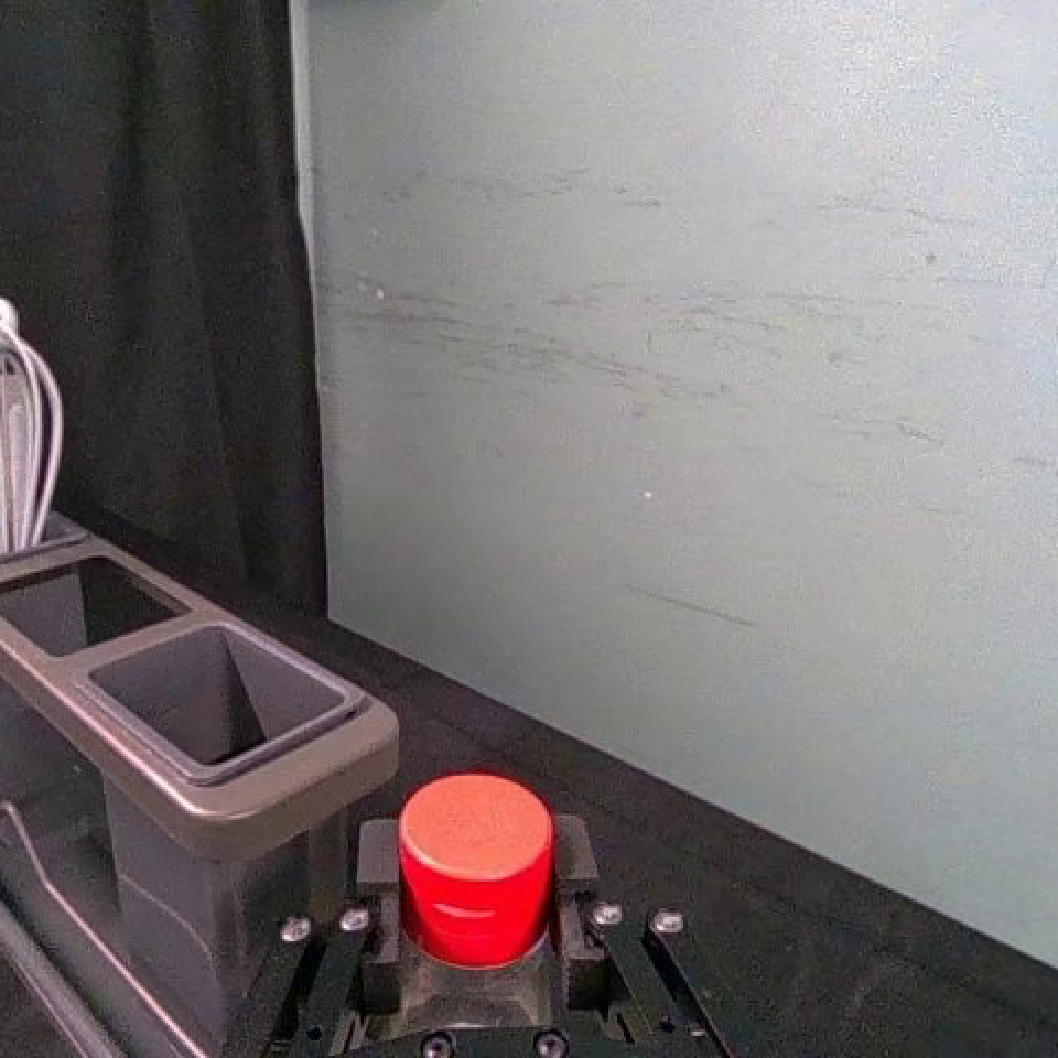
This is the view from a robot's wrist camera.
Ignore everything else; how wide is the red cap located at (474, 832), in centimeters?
I'd put it at 2.4cm.
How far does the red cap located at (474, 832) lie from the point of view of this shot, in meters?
Estimated at 0.144m.
